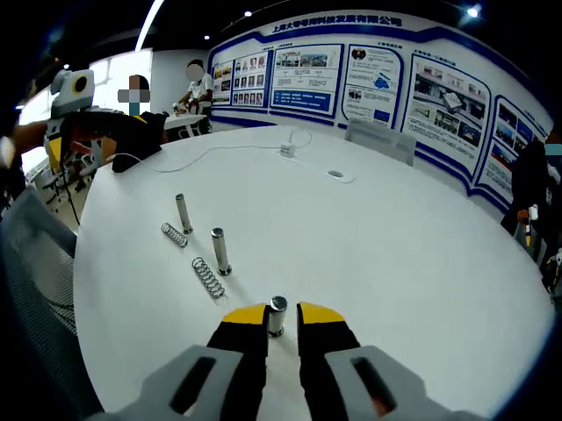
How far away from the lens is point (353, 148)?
0.806m

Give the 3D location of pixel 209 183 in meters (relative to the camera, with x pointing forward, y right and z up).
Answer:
(0.362, -0.157, 0.069)

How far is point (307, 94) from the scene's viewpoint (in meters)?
2.116

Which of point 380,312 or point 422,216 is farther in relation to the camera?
point 422,216

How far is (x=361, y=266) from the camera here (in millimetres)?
219

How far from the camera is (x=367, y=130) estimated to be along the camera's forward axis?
894mm

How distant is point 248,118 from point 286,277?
11.648 ft

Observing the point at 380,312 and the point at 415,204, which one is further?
the point at 415,204

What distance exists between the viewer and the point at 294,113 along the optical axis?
2.412 meters

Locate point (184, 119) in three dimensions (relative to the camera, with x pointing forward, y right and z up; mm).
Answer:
(1737, -1174, 1147)

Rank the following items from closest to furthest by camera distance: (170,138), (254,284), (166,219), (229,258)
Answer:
(254,284)
(229,258)
(166,219)
(170,138)

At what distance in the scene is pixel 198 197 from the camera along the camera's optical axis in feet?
1.036

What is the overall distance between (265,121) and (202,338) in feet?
10.671

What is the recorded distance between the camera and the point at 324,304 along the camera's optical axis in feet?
0.565

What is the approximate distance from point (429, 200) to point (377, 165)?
0.255 metres

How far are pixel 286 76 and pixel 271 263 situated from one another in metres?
2.907

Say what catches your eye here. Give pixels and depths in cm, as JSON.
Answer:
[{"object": "wall posters", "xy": [306, 79], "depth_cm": 200.2}]

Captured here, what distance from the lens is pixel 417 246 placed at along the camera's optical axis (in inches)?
10.13
